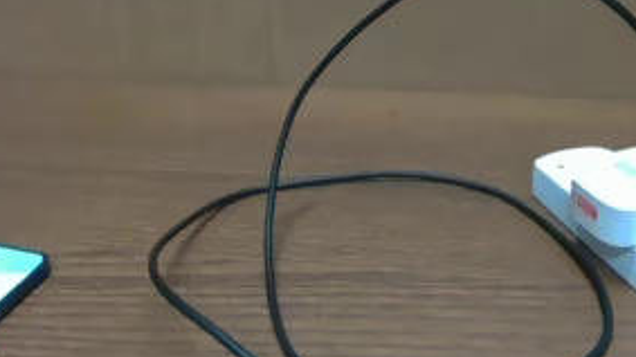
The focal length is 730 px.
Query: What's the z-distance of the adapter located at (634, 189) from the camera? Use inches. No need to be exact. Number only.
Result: 15
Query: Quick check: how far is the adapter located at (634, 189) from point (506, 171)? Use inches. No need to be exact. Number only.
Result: 5
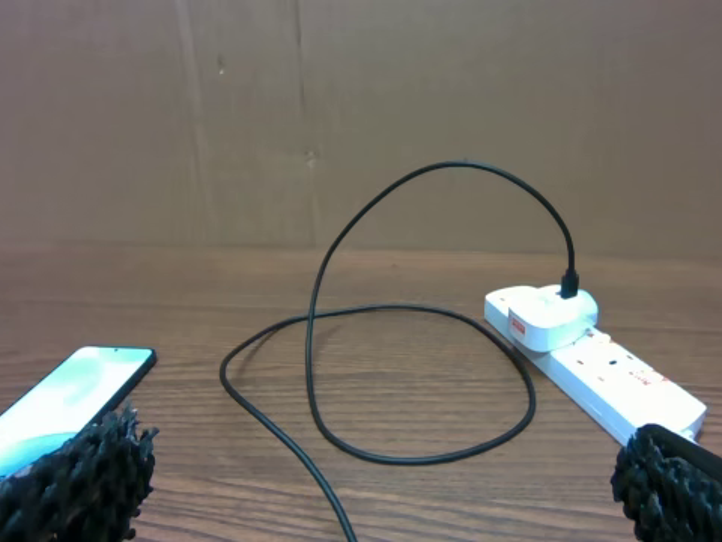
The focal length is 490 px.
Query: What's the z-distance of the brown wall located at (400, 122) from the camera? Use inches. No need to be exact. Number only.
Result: 22
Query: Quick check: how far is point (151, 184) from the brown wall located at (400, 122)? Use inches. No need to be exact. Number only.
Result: 13
